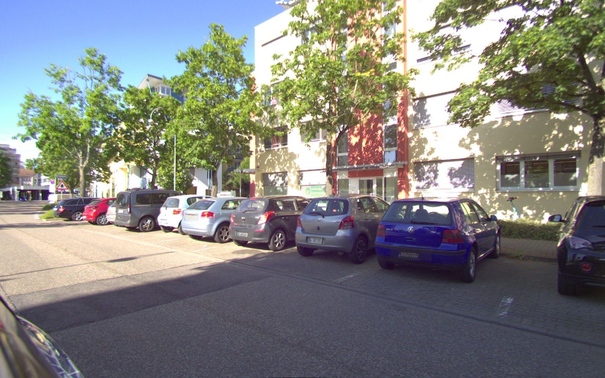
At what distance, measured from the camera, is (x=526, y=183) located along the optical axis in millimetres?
13975

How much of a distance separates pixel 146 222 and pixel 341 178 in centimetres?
1132

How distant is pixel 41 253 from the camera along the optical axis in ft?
29.6

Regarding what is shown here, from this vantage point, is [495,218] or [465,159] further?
[465,159]

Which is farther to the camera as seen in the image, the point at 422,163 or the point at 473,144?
the point at 422,163

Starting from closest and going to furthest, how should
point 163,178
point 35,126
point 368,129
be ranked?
point 368,129 < point 35,126 < point 163,178

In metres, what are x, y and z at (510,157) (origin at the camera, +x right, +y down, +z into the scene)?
(9.68, -1.36, 14.30)

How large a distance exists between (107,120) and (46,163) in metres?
21.8

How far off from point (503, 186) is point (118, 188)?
2258 inches

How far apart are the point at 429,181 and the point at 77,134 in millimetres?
24416

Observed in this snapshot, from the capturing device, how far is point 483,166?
48.7 ft

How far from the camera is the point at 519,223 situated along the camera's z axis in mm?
9917

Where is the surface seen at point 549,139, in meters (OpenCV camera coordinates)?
(10.62, -2.00, 13.27)

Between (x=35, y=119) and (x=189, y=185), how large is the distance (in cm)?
2401

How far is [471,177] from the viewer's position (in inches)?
605

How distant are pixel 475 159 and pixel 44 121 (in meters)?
27.3

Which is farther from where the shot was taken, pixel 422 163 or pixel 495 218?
pixel 422 163

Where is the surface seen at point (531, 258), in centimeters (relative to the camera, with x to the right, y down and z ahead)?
(534, 156, 718)

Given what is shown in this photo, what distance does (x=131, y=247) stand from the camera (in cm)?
1022

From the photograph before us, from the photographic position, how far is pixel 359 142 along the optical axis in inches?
737

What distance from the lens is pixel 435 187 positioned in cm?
1640

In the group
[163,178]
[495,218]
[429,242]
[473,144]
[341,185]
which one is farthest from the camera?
[163,178]

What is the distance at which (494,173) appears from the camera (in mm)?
14582
